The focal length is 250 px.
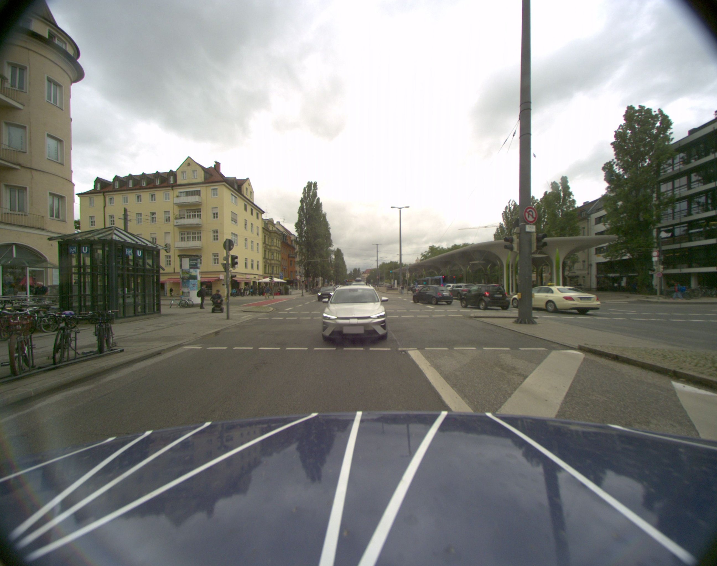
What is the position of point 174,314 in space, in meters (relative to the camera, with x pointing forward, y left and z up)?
(14.99, 11.00, -1.69)

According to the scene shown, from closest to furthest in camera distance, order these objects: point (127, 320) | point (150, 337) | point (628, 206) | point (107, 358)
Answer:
point (107, 358)
point (150, 337)
point (127, 320)
point (628, 206)

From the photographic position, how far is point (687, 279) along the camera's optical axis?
39.1 metres

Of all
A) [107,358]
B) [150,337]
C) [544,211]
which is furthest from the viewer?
[544,211]

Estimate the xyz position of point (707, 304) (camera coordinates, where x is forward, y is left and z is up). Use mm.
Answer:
(20768, -28665, -1534)

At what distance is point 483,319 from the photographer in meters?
10.4

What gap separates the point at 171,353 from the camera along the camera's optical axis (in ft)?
21.7

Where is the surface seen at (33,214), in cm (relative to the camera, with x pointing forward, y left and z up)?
(1564, 2027, 444)

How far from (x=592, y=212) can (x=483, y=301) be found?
59644mm

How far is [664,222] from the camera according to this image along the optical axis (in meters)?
37.7

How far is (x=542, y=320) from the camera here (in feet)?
35.6

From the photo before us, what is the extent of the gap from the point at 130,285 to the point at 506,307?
19.2 m

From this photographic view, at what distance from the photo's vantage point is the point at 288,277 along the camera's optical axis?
74473 millimetres

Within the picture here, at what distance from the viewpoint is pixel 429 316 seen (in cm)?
1246

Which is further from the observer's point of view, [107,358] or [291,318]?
[291,318]

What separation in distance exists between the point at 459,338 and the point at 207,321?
37.0 feet

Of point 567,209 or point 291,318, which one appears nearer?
point 291,318

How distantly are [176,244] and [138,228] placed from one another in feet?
28.1

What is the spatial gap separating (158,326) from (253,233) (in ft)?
139

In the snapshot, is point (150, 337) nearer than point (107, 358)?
No

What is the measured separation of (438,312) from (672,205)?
44114 millimetres

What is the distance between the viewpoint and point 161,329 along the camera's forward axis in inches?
392

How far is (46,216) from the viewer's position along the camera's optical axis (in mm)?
16083
